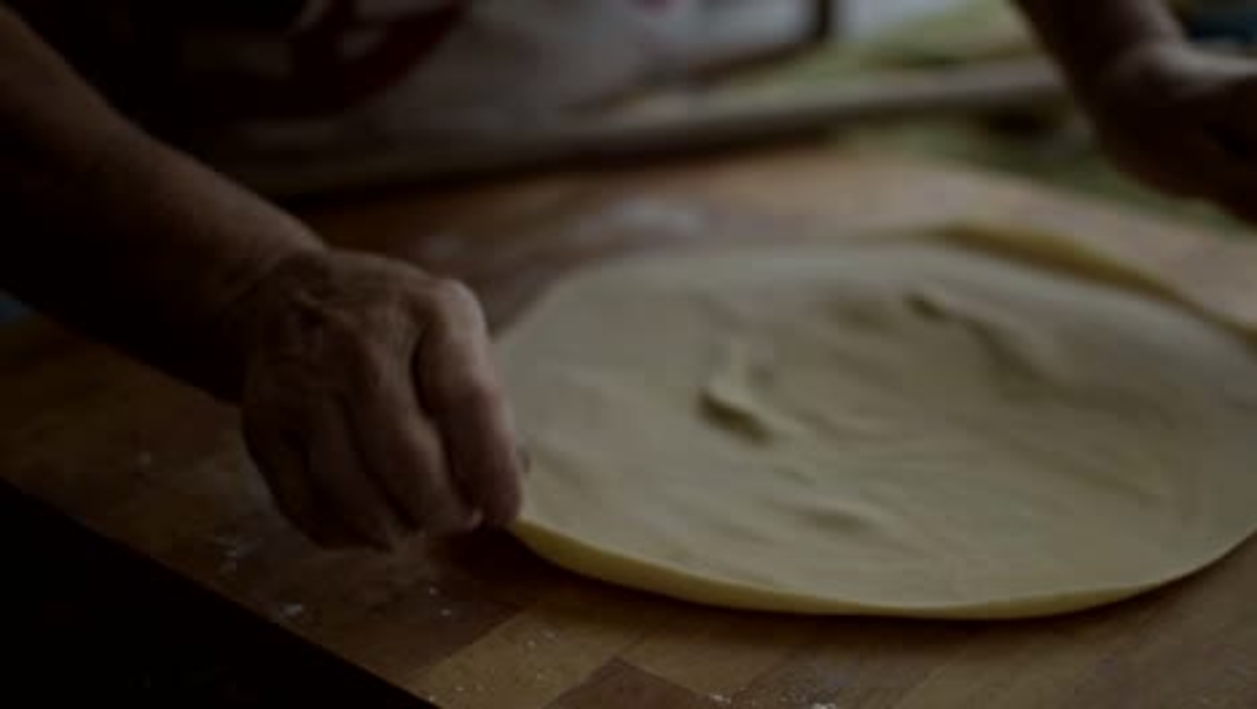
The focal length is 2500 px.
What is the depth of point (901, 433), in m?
1.00
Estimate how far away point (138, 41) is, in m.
1.20
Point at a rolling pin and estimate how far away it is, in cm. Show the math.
Location: (672, 124)
Edges: (229, 173), (1059, 84)
Apparent size = sqrt((1059 - 229)^2 + (173 - 84)^2) = 835 px
Physical size: about 45.0 cm
Distance from the camera = focal length * physical size / apparent size = 2500 * 45.0 / 835 = 134.7 cm
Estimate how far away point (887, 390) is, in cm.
103.7
